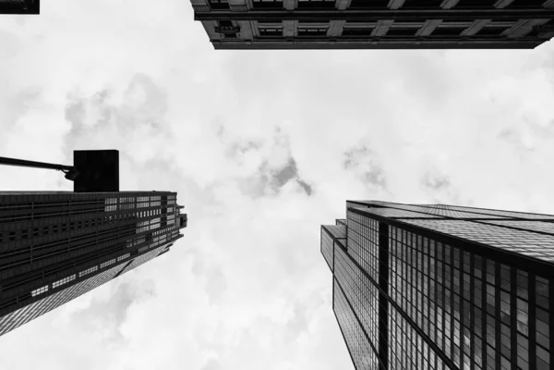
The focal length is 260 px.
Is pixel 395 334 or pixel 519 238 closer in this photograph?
pixel 519 238

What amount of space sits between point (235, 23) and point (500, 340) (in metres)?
53.1

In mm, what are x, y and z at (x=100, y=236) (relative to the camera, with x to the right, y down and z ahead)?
(-53071, 15381, 79500)

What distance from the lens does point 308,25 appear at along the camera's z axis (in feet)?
124

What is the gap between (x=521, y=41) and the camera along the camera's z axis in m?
39.3

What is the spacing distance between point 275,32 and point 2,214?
2295 inches

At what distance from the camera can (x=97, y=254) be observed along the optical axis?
78188 millimetres

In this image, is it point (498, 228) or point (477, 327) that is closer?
point (477, 327)

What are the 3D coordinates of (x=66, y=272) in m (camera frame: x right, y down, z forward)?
(-51.35, 21.33, 64.75)

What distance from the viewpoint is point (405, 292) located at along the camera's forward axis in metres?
58.2

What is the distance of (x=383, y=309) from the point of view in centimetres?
7412

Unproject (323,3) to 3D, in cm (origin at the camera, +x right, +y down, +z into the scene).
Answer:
(594, -2312, 3375)

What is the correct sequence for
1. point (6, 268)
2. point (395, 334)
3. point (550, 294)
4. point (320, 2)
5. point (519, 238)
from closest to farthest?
point (550, 294) < point (320, 2) < point (519, 238) < point (6, 268) < point (395, 334)

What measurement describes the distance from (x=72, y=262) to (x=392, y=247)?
79.9m

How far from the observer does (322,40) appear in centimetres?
4162

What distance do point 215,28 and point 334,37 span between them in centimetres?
1803

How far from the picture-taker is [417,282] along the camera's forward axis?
171ft

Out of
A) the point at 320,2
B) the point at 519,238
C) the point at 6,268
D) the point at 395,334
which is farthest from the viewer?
the point at 395,334

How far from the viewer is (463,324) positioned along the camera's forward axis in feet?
127

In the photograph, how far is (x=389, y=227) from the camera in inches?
2586

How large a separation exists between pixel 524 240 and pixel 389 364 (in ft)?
172

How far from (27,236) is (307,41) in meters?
65.8

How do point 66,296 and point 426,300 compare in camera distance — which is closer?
point 426,300
